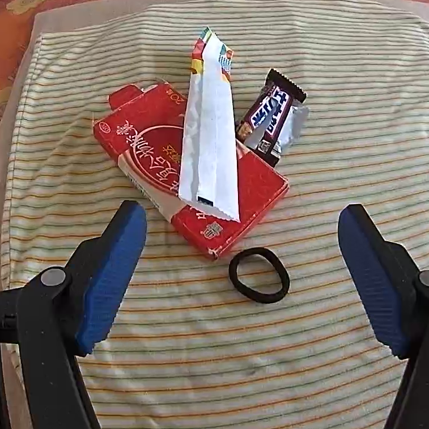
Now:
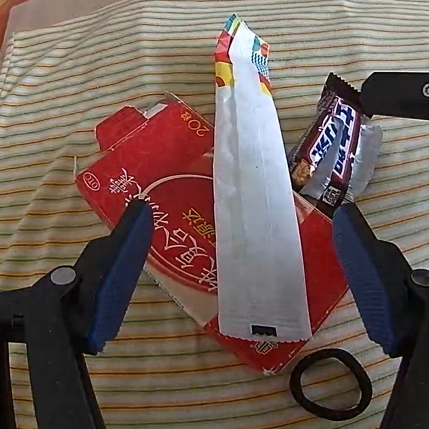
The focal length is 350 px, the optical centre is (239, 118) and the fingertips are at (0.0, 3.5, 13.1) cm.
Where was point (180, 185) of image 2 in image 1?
[162, 131]
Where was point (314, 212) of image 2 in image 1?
[250, 153]
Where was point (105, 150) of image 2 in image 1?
[114, 109]
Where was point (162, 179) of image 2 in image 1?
[151, 128]
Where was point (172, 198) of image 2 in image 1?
[157, 139]
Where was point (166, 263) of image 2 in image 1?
[150, 176]
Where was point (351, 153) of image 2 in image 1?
[281, 121]
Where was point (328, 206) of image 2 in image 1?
[261, 153]
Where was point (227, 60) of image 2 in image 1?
[200, 58]
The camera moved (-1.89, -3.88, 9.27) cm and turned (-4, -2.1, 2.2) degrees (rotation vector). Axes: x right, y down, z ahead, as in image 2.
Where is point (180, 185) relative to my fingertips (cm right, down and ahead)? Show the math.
Match in image 1: (162, 131)
Lens distortion: small
Without the rotation = (162, 131) rotated by (4, 2.1, -2.2) degrees = (175, 109)
Shift in y = 109 − 185 = -76 px
Pixels from centre = 109 − 118 = -9 px
Depth = (focal length × move down − pixels from centre × move ahead) ÷ shift = (350 × (-3.88) − (-9) × 9.27) ÷ (-76) = (-1358 − (-83.43)) ÷ (-76) = -1274.57 ÷ (-76) = 16.8 cm
Right of the camera = (x − centre x) × depth ÷ focal length = (180 − 239) × 16.8 ÷ 350 = -2.8 cm
Down from the camera = (y − centre y) × depth ÷ focal length = (185 − 118) × 16.8 ÷ 350 = 3.2 cm
From the fingertips = (right, down, depth) − fingertips = (-2.8, 3.2, 16.8) − (0.0, 3.5, 13.1) = (-2.8, -0.3, 3.7) cm
Between the fingers? no
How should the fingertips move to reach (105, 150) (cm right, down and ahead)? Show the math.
Match in image 1: (114, 109)
Lens distortion: small
Without the rotation = (114, 109) rotated by (4, 2.1, -2.2) degrees = (127, 89)
Shift in y = 89 − 150 = -61 px
Pixels from centre = 89 − 118 = -29 px
Depth = (focal length × move down − pixels from centre × move ahead) ÷ shift = (350 × (-3.88) − (-29) × 9.27) ÷ (-61) = (-1358 − (-268.83)) ÷ (-61) = -1089.17 ÷ (-61) = 17.9 cm
Right of the camera ≈ -7.2 cm
Down from the camera ≈ 1.7 cm
From the fingertips = (right, down, depth) − fingertips = (-7.2, 1.7, 17.9) − (0.0, 3.5, 13.1) = (-7.2, -1.8, 4.8) cm
Between the fingers? no
